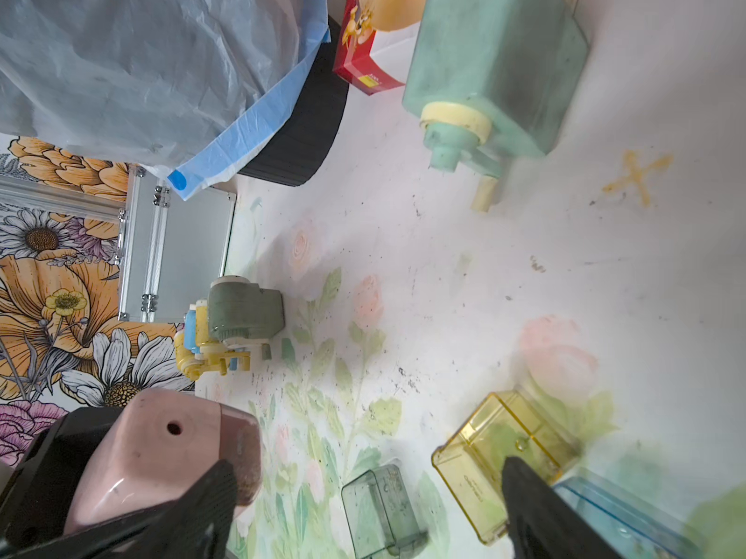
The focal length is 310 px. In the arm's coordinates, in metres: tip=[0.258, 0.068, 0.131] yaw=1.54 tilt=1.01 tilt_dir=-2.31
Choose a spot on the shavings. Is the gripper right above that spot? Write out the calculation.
Shavings: pixel (406, 376)
Where the gripper would land: (539, 411)
Offset right in the image ≈ -0.099 m
Offset up in the image ≈ 0.007 m
Image right, in the arm's axes = (cos(yaw), sin(yaw)) = (cos(1.54), sin(1.54)) = (0.031, 1.000)
Image up, in the arm's axes = (-sin(yaw), cos(yaw)) = (-1.000, 0.031)
Move = offset right × image right + offset up × image up = -0.099 × (0.031, 1.000) + 0.007 × (-1.000, 0.031) = (-0.010, -0.099) m
Target = tip + move = (0.258, 0.068) + (-0.010, -0.099) = (0.248, -0.031) m
Distance to move = √((-0.010)² + (-0.099)²) = 0.100 m
Lined up (within 0.02 m)? 0.100 ≥ 0.02, so no
